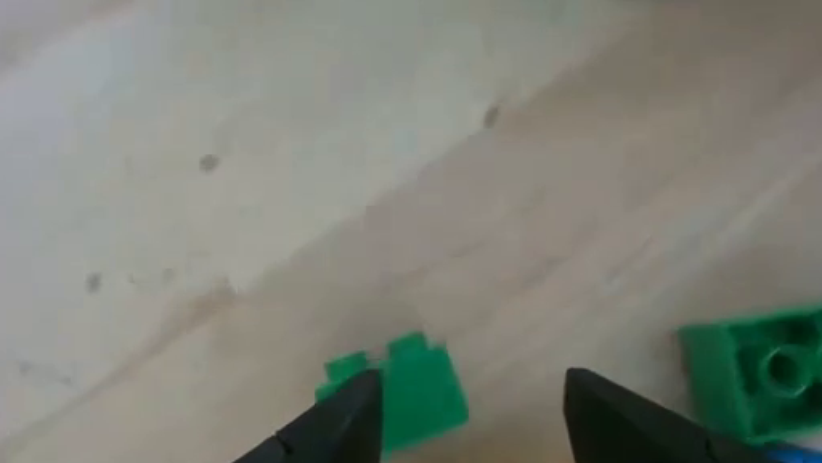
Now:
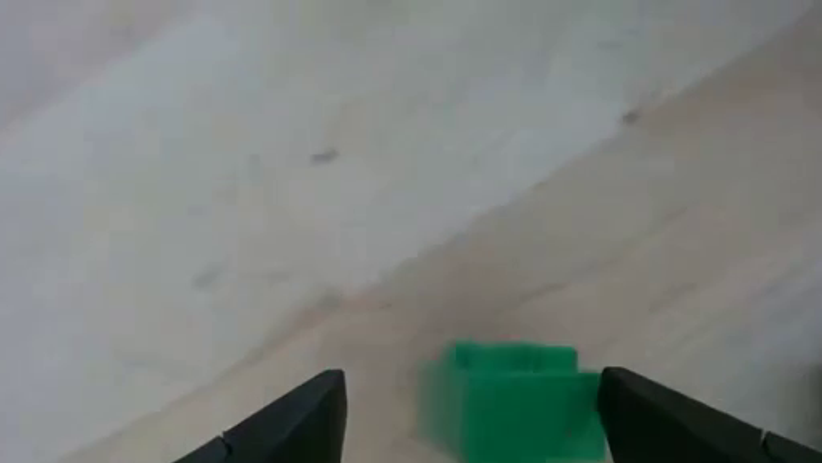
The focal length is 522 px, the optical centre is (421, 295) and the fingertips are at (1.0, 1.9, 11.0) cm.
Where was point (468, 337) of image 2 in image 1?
[349, 324]
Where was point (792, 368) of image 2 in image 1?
[646, 335]
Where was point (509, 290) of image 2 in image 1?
[386, 275]
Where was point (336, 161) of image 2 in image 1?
[217, 168]
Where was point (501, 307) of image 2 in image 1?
[379, 294]
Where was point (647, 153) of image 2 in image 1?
[507, 147]
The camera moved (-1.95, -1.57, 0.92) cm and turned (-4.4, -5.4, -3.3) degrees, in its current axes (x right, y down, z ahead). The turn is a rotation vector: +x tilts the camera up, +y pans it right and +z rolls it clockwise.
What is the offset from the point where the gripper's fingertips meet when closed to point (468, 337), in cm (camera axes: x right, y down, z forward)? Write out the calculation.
Same point in image 1: (349, 324)
Lens distortion: small
With the camera's turn undone = (349, 324) rotated by (4.4, 5.4, 3.3) degrees = (398, 281)
Disparity in x = 398 − 468 = -70 px
Pixels from centre = 398 − 421 = -23 px
Depth = (focal length × move right − pixels from centre × move ahead) / disparity = (522 × (-1.95) − (-23) × 0.92) / (-70) = (-1017.9 − (-21.16)) / (-70) = -996.74 / (-70) = 14.2 cm
Right of the camera = (x − centre x) × depth / focal length = (468 − 421) × 14.2 / 522 = 1.3 cm
Down from the camera = (y − centre y) × depth / focal length = (337 − 295) × 14.2 / 522 = 1.1 cm
Offset = (right, down, depth) − fingertips = (1.3, 1.1, 14.2) − (1.0, 1.9, 11.0) = (0.3, -0.8, 3.2) cm
Between the fingers? no
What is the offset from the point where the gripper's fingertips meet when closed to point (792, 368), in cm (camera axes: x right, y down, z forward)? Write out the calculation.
Same point in image 1: (646, 335)
Lens distortion: small
With the camera's turn undone = (646, 335) rotated by (4.4, 5.4, 3.3) degrees = (704, 311)
Disparity in x = 704 − 792 = -88 px
Pixels from centre = 704 − 421 = 283 px
Depth = (focal length × move right − pixels from centre × move ahead) / disparity = (522 × (-1.95) − 283 × 0.92) / (-88) = (-1017.9 − 260.36) / (-88) = -1278.26 / (-88) = 14.5 cm
Right of the camera = (x − centre x) × depth / focal length = (792 − 421) × 14.5 / 522 = 10.3 cm
Down from the camera = (y − centre y) × depth / focal length = (368 − 295) × 14.5 / 522 = 2.0 cm
Offset = (right, down, depth) − fingertips = (10.3, 2.0, 14.5) − (1.0, 1.9, 11.0) = (9.3, 0.1, 3.5) cm
Between the fingers? no
